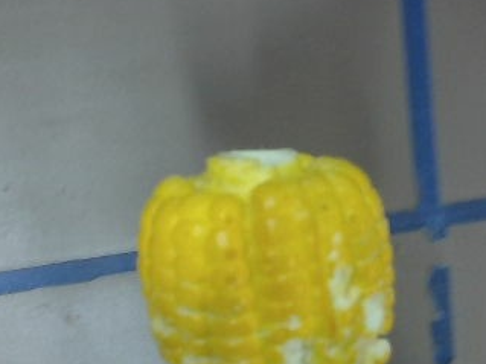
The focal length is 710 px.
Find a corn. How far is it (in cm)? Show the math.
Location: (265, 255)
Edge pixels: (159, 343), (387, 343)
Size in pixels = 387 − 159 = 228 px
Real size ≈ 4.5 cm
Depth = focal length × real size ÷ size in pixels = 710 × 4.5 ÷ 228 = 14.0 cm
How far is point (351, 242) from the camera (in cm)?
13.3
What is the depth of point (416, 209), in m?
0.299
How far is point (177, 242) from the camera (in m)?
0.135
